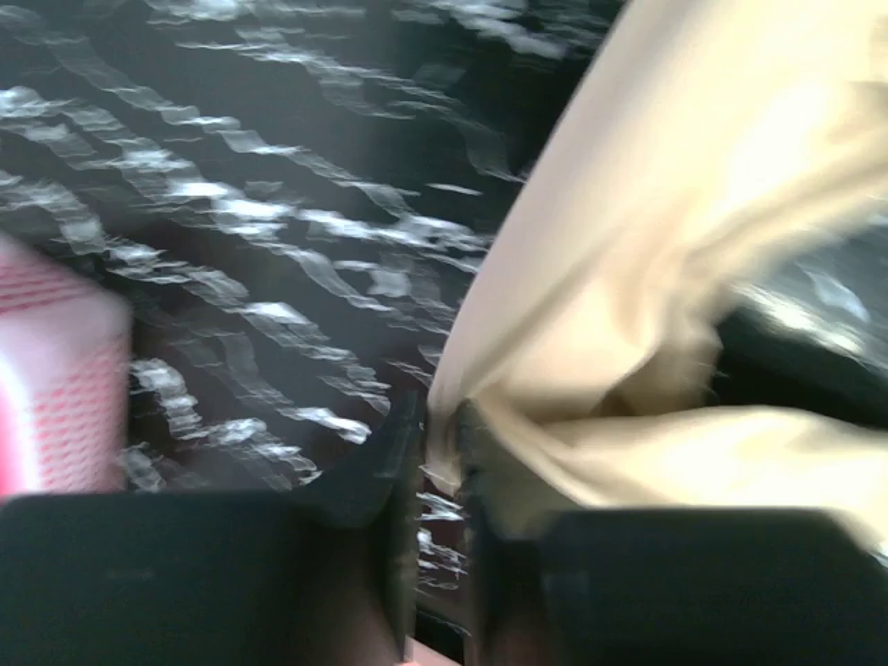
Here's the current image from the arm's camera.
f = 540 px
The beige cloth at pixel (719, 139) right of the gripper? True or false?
True.
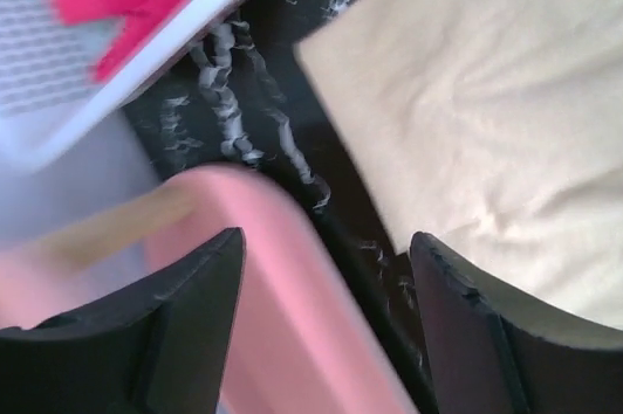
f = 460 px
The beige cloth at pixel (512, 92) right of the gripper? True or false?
True.
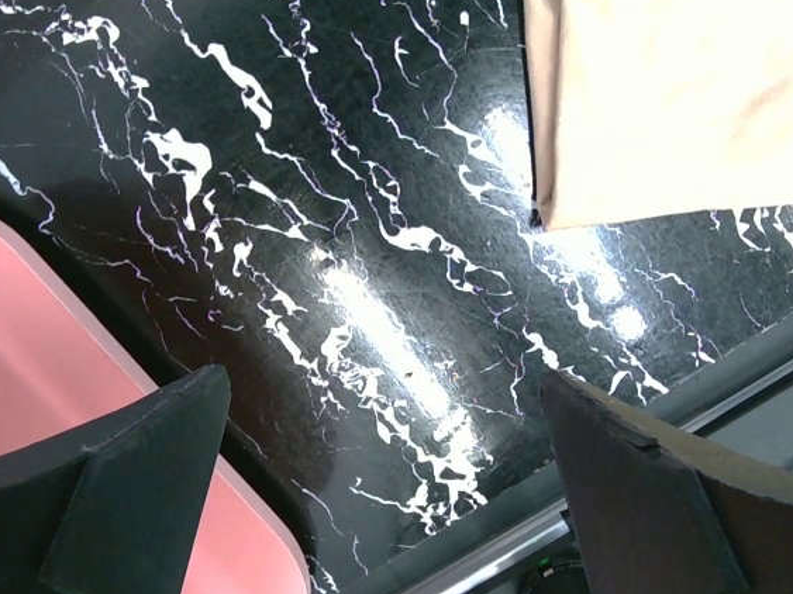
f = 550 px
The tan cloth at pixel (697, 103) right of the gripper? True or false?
True.
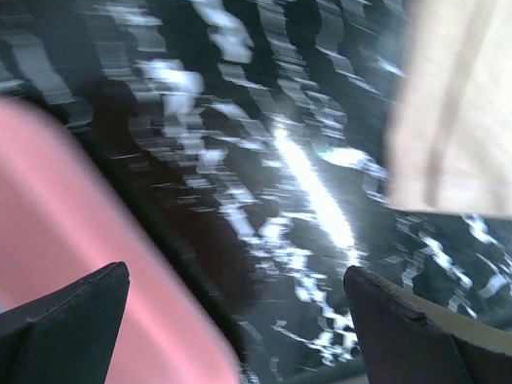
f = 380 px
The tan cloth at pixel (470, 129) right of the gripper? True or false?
True.
